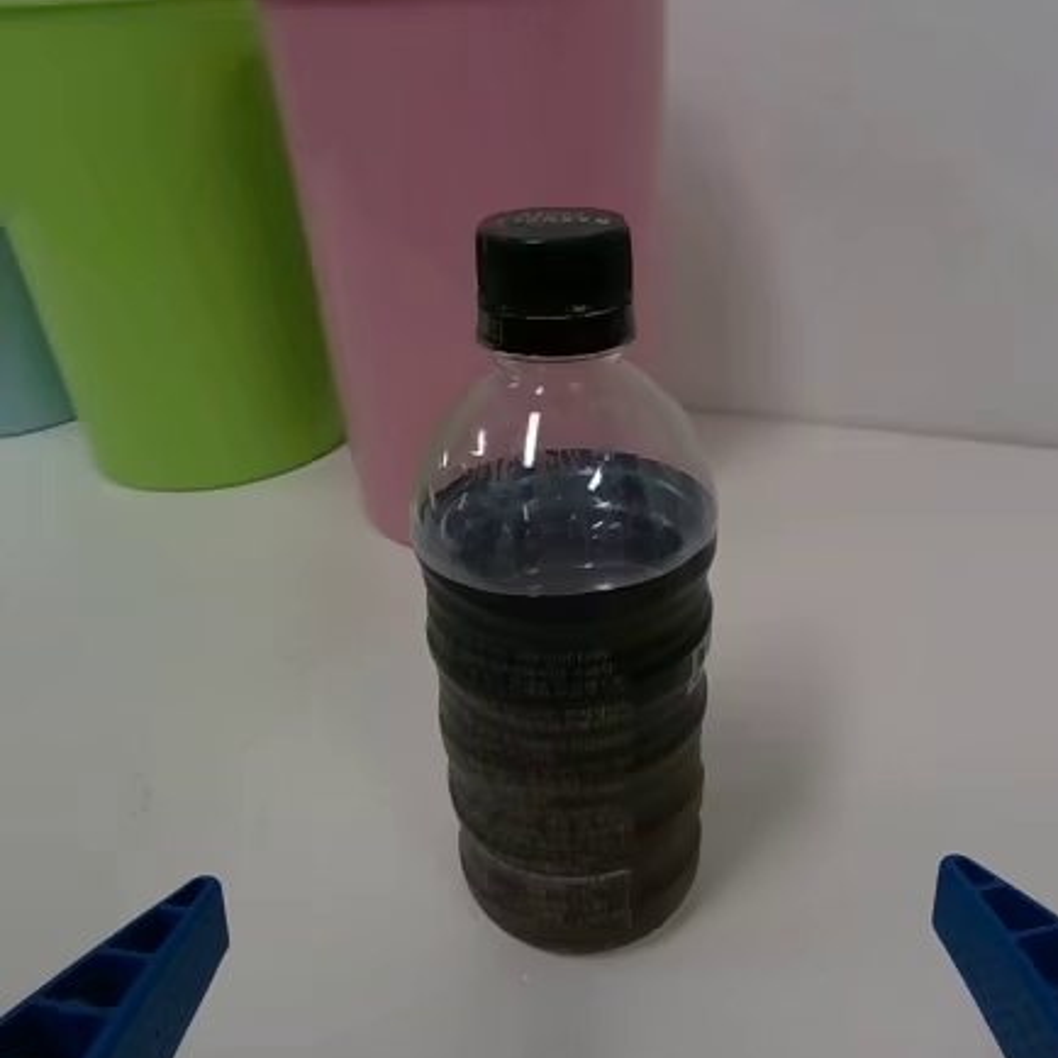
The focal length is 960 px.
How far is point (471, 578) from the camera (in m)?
0.197
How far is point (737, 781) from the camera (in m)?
0.312
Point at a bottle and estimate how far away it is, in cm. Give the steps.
Location: (569, 617)
Edge pixels: (425, 582), (708, 582)
Apparent size = 708 - 425 = 283 px
Real size: about 6.2 cm
Distance = focal length * real size / apparent size = 960 * 6.2 / 283 = 21.0 cm
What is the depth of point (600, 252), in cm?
17.4
